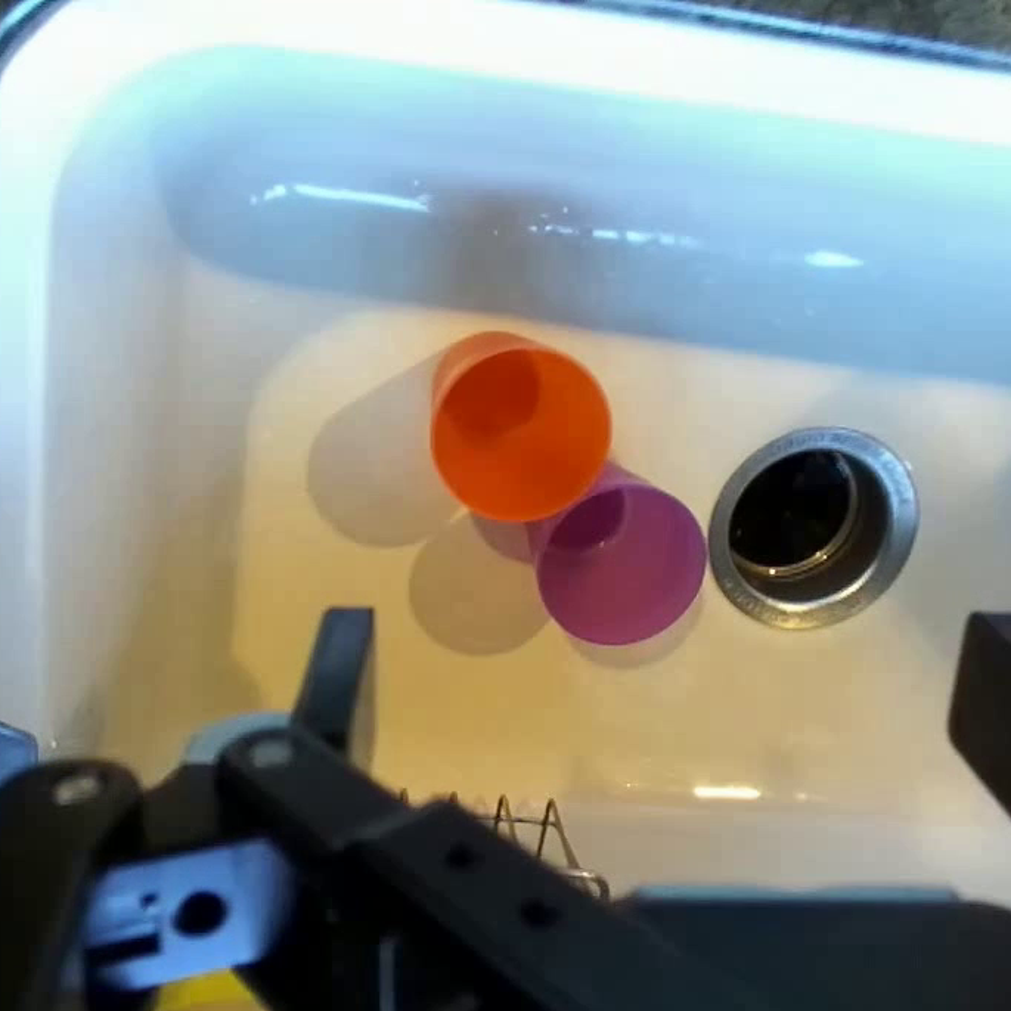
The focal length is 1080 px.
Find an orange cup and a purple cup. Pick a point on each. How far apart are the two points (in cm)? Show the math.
Orange cup: pixel (524, 431), depth ~ 45.7 cm
Purple cup: pixel (623, 574), depth ~ 47.7 cm
Difference across the image ~ 7.6 cm
Depth difference = 47.7 - 45.7 = 2.0 cm
Distance = sqrt(difference across the image**2 + depth difference**2) = sqrt(7.6**2 + 2.0**2) = 7.9 cm
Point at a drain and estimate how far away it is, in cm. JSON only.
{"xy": [815, 527], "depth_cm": 55.0}
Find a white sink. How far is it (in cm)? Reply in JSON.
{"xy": [9, 384], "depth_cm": 31.7}
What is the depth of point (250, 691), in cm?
55.8
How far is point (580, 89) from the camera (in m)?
0.32
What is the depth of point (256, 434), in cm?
51.4
